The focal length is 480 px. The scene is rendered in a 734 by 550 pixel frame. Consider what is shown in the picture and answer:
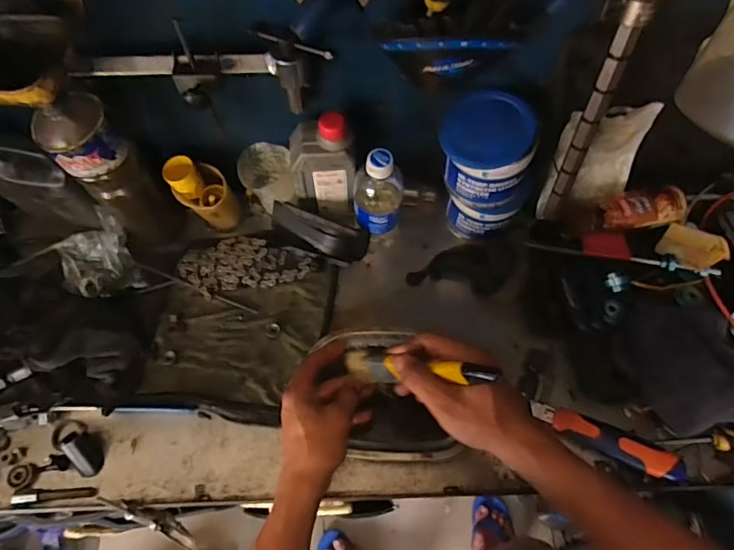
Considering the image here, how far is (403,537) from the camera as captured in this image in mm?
1300

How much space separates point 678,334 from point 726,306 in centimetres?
11.7

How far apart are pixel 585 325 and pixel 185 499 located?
504 millimetres

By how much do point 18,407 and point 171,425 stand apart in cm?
17.1

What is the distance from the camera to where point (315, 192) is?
0.63 m

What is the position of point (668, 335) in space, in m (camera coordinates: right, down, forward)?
(0.315, 0.063, 0.505)

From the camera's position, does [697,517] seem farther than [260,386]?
Yes

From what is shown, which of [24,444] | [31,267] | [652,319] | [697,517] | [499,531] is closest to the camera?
[652,319]

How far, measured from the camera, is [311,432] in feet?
1.50

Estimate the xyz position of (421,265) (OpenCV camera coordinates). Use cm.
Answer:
(7.7, -1.4, 68.7)

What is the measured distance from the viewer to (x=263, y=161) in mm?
663

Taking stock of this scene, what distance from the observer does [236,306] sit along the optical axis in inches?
25.76

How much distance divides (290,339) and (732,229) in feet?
1.85

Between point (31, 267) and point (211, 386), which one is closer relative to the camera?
point (211, 386)

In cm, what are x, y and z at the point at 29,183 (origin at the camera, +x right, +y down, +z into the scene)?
(-39.9, -10.8, 57.1)

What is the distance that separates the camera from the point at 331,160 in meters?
0.57

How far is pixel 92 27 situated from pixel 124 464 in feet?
1.55

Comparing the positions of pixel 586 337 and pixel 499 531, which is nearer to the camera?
pixel 586 337

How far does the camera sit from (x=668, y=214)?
0.60m

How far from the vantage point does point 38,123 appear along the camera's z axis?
50.0 centimetres

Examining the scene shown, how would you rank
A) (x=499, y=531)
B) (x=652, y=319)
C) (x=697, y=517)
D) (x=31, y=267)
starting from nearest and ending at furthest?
(x=652, y=319)
(x=31, y=267)
(x=697, y=517)
(x=499, y=531)

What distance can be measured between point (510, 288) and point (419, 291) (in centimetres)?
12.2

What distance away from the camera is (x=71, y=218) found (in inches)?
25.25
